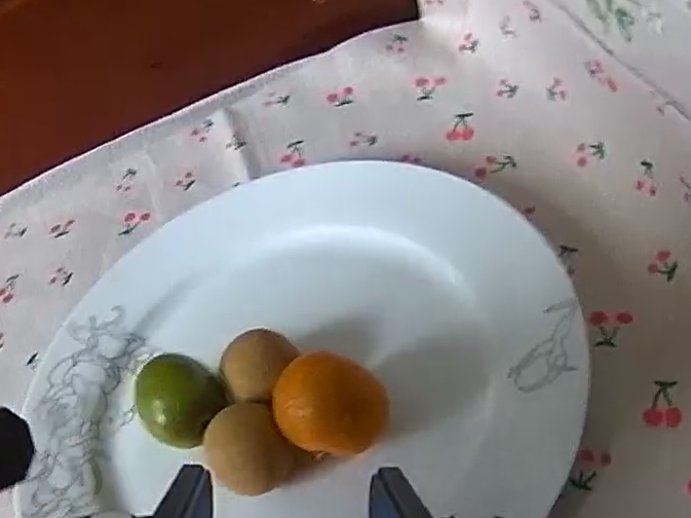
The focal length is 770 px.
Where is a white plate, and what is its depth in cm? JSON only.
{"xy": [345, 251], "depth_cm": 29.2}
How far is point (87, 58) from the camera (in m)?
0.357
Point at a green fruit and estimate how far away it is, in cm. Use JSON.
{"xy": [179, 399], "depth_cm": 24.5}
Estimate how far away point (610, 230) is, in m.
0.258
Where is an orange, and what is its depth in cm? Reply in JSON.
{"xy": [330, 402], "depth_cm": 21.7}
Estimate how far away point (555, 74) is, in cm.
28.6
